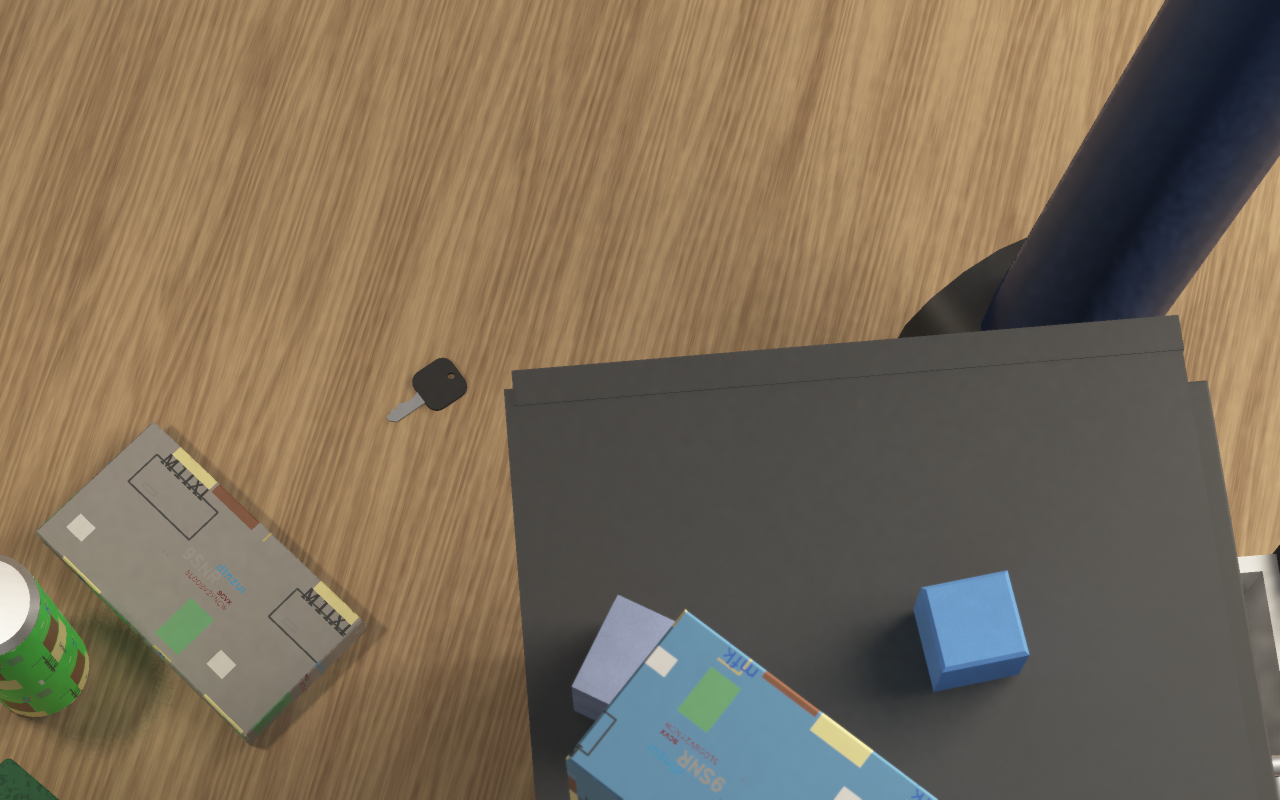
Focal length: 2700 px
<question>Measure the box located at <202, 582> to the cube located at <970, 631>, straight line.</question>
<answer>0.58 m</answer>
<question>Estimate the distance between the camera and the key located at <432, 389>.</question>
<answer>1.49 m</answer>
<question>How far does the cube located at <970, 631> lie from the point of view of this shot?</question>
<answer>0.97 m</answer>
